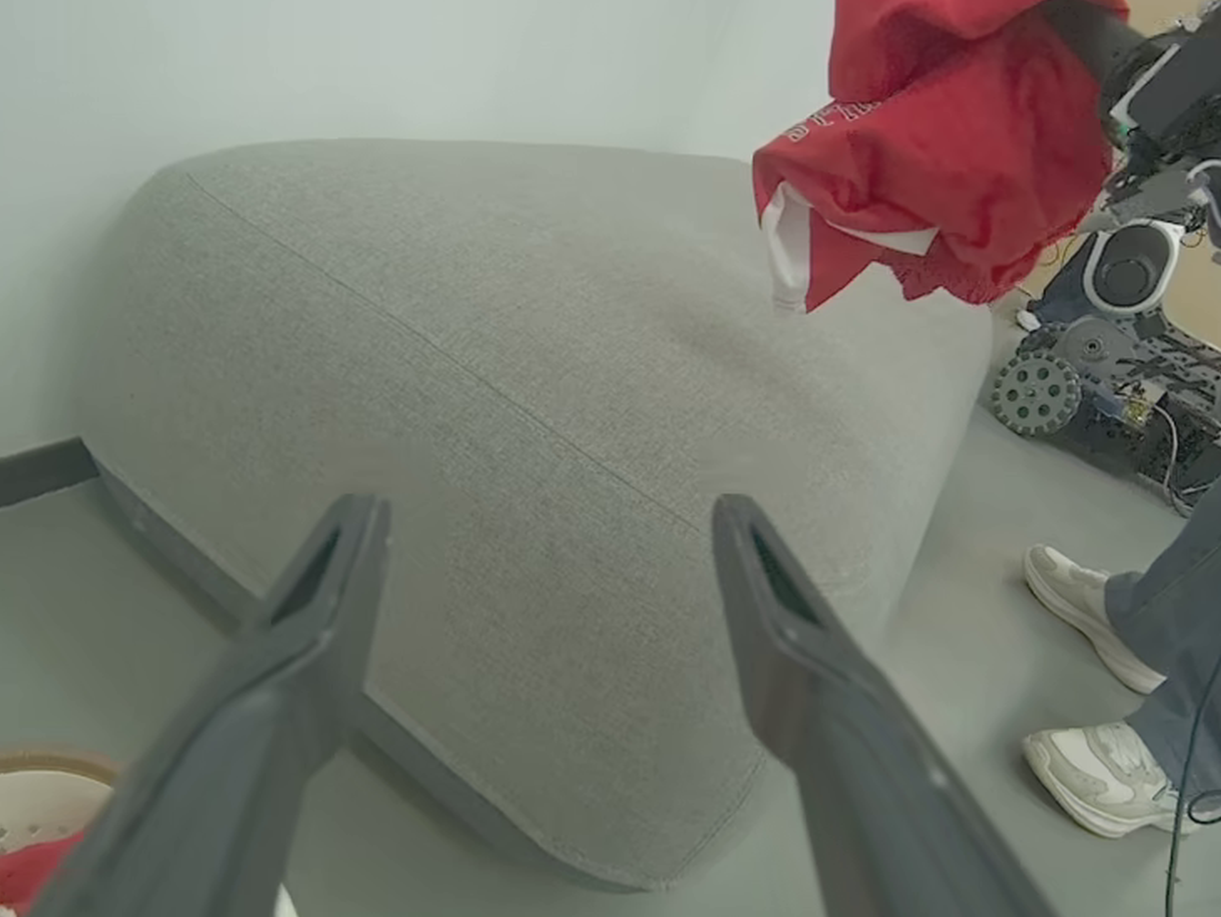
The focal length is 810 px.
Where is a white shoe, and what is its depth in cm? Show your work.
Pixel: (1099, 773)
Edges: (1094, 727), (1107, 836)
Size in the image = sqrt((1107 - 1094)^2 + (836 - 727)^2) = 110 px
Real size ≈ 10.9 cm
Depth = focal length * real size / size in the image = 810 * 10.9 / 110 = 80.3 cm
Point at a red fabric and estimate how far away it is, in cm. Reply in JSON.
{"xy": [950, 146], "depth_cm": 35.9}
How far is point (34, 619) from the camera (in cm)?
57.6
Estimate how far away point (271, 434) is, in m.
0.478
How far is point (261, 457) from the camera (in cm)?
48.7
